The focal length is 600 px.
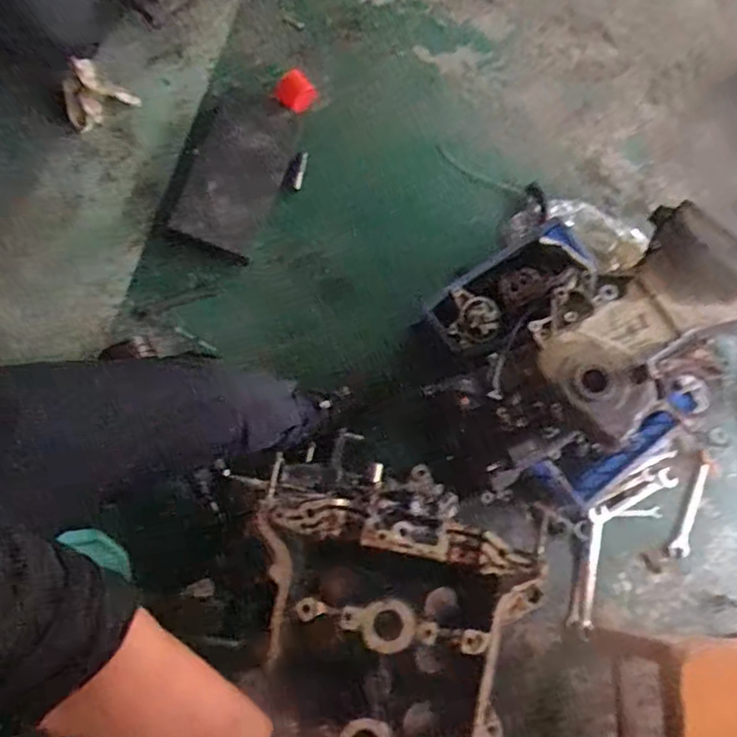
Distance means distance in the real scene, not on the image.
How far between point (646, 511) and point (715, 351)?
332mm

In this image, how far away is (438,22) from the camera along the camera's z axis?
1.38m

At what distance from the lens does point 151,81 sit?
1129mm

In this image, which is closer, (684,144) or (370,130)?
(370,130)

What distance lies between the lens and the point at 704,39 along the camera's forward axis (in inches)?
55.72

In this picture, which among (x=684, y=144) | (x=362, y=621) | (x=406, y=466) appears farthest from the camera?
(x=684, y=144)

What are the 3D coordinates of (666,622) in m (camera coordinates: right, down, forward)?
(0.521, 0.444, 1.052)

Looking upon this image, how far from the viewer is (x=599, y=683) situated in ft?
3.30

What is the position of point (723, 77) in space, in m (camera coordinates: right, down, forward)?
(0.802, -0.657, 1.361)

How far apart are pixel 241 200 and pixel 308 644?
90.3cm

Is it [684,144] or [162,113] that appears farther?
[684,144]

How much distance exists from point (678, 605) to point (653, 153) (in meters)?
0.95

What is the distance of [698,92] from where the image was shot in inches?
53.01

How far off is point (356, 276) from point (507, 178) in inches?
15.71

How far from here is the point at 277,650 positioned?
45.6 centimetres

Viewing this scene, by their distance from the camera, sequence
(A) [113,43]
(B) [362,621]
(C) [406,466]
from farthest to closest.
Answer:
(A) [113,43] → (C) [406,466] → (B) [362,621]

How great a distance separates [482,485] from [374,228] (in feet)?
1.93

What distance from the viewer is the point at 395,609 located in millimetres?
470

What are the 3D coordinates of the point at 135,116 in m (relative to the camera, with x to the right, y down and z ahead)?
(-0.436, -0.472, 1.127)

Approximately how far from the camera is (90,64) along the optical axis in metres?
1.03

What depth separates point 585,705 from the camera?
100.0 centimetres

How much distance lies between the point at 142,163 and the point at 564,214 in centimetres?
80.6
